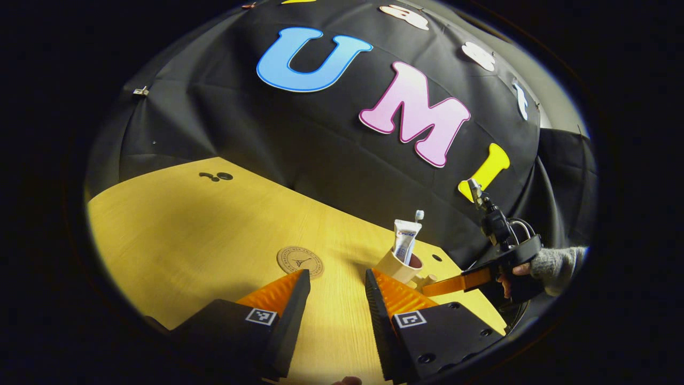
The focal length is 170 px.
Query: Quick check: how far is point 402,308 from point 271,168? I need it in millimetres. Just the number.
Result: 587
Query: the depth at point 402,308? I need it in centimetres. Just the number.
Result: 8.0
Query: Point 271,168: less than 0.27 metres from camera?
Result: nope
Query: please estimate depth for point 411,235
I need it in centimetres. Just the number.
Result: 30.1
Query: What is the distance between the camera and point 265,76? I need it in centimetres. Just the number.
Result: 36.2
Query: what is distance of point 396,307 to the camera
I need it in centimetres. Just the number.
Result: 8.2
